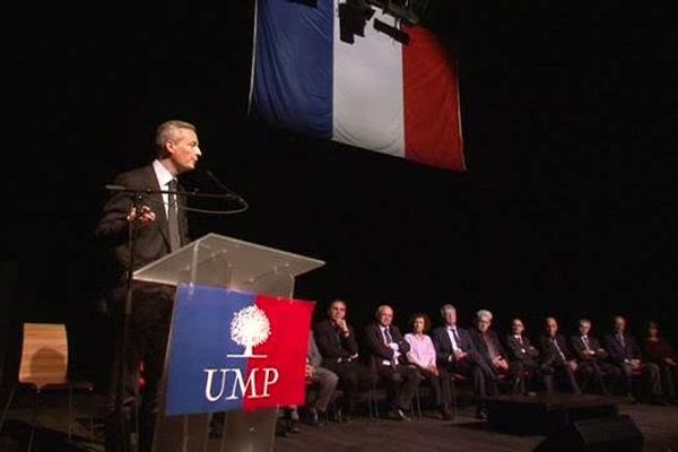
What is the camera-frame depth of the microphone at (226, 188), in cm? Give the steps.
Edge pixels: (205, 170), (247, 206)
Physical size across the view ≈ 19.7 cm
Size in pixels = √((247 − 205)² + (206 − 170)²) = 55 px
Focal length ≈ 600 px
Depth = focal length × physical size ÷ size in pixels = 600 × 19.7 ÷ 55 = 214.9 cm
